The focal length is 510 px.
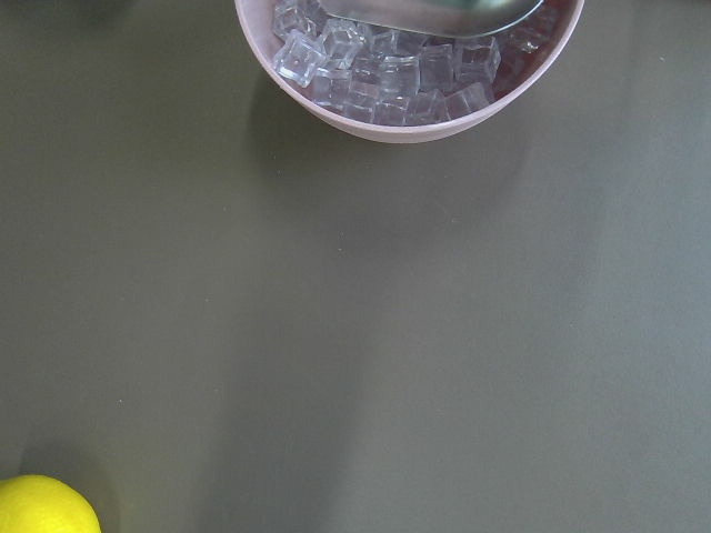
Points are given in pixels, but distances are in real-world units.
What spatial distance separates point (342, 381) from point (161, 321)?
0.138 metres

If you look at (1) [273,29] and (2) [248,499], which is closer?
(1) [273,29]

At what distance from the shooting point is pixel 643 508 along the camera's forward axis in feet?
1.091

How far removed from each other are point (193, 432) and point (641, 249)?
33.6 cm

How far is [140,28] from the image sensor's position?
0.400m

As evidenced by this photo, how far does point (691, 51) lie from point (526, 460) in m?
0.310

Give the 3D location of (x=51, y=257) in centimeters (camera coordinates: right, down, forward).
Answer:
(-22.9, -0.6, 38.4)

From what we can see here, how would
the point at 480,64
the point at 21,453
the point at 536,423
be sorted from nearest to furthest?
the point at 480,64 → the point at 536,423 → the point at 21,453

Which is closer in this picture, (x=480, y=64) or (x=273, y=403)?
(x=480, y=64)

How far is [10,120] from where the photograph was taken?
400 millimetres

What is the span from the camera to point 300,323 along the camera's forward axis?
1.195 ft

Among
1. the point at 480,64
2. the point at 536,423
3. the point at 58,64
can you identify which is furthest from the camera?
the point at 58,64

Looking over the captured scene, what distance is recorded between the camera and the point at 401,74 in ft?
1.061

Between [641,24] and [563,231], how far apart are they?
16.3 centimetres

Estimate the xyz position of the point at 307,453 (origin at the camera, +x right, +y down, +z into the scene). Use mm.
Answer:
(-34, 130, 354)

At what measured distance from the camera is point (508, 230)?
36.0cm

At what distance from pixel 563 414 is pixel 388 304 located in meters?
0.138

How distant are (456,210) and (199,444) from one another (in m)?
0.245

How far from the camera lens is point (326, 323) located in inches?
14.29

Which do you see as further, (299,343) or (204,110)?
(204,110)

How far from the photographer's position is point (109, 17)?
40.3 cm

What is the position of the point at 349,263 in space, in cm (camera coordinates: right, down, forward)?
(-0.5, -0.1, 36.6)

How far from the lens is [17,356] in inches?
14.87
